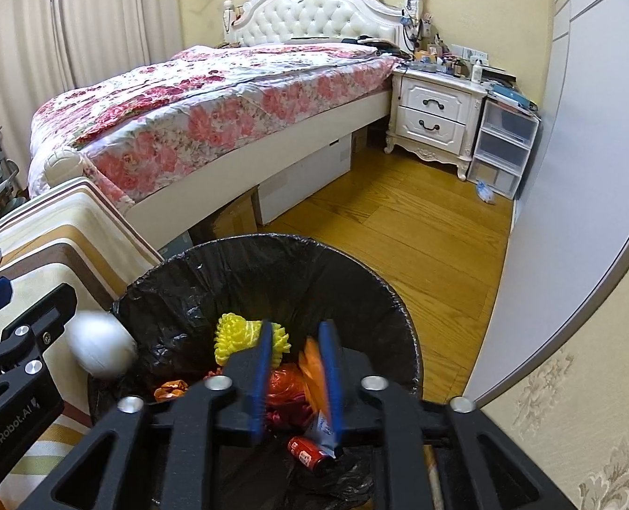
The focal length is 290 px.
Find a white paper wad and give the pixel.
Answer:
[100, 349]

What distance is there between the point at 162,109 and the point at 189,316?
587 millimetres

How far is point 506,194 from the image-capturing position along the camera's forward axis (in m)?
1.384

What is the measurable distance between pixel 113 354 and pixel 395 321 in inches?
8.83

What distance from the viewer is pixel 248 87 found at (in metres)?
0.753

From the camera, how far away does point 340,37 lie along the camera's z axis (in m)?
1.634

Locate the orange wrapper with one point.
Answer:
(313,367)

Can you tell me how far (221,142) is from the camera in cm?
76.0

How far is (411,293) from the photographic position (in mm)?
941

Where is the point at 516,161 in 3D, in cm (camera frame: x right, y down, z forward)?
(113.4, -52.2, 126.0)

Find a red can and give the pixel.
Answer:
[308,454]

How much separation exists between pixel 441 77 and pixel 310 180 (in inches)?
38.23

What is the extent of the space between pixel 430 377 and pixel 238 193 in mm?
833

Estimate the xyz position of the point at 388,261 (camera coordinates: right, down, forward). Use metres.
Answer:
(0.274, 0.024, 1.049)

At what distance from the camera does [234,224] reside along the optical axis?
101.2cm

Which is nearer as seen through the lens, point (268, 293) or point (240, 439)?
point (240, 439)

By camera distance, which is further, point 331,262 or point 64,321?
point 331,262

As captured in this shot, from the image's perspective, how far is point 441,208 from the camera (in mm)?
1296

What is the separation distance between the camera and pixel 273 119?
2.889 ft

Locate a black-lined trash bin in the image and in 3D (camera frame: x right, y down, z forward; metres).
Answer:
[371,293], at (0.051, 0.034, 0.253)

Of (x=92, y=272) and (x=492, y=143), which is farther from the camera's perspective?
(x=492, y=143)
